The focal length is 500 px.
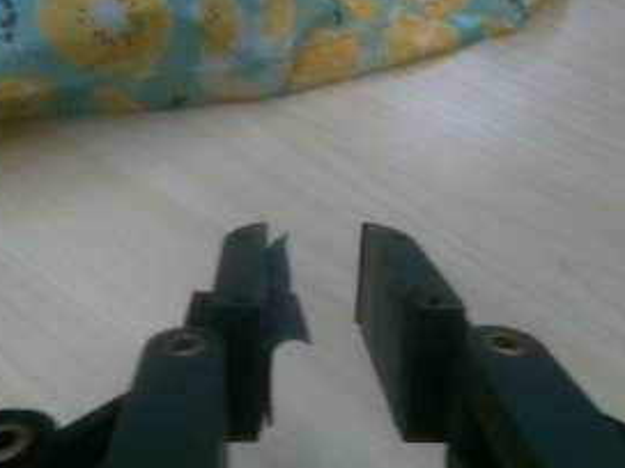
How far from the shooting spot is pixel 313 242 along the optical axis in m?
0.18

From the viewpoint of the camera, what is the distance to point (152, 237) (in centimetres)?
17.5

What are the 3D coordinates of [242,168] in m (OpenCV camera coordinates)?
(-0.029, -0.026, 0.199)

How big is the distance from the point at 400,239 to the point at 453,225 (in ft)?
0.35

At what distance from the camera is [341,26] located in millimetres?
246

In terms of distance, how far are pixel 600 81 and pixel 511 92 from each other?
0.05m

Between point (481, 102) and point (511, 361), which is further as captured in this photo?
point (481, 102)

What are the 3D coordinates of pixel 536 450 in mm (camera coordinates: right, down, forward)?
(22, 22, 52)

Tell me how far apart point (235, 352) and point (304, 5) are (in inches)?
7.88

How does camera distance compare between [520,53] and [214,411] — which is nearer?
[214,411]

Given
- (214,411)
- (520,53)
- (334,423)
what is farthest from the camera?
(520,53)

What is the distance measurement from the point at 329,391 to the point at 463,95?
161mm

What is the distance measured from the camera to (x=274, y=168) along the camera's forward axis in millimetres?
202

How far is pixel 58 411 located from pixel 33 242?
63 mm

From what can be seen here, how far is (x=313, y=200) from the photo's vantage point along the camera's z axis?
0.20 metres

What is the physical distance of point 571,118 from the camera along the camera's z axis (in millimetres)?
244

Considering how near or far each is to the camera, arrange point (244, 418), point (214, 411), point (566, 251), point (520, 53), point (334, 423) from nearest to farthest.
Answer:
point (214, 411)
point (244, 418)
point (334, 423)
point (566, 251)
point (520, 53)

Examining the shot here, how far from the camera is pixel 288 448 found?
0.14 metres

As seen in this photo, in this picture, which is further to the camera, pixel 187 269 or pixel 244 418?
pixel 187 269

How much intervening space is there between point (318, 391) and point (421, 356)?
0.08 meters

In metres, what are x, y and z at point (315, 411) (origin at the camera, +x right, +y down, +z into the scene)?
(0.001, 0.052, 0.147)

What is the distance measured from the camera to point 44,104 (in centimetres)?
19.6

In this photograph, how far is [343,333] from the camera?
16.3 cm
